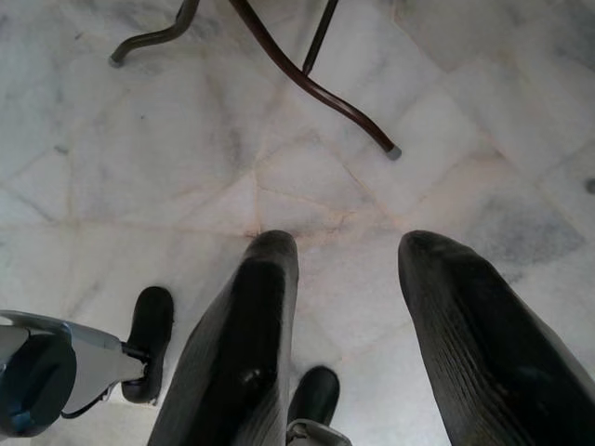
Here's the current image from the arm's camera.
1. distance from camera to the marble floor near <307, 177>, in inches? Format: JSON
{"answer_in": 28.8}
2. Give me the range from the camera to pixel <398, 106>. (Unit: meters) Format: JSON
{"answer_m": 0.762}
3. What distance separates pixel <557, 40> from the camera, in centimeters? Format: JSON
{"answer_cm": 87.0}
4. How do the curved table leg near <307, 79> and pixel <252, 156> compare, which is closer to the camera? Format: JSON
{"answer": "curved table leg near <307, 79>"}
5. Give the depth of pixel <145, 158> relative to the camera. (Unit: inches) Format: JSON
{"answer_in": 30.1}
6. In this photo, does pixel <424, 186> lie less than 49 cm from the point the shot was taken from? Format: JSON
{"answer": false}
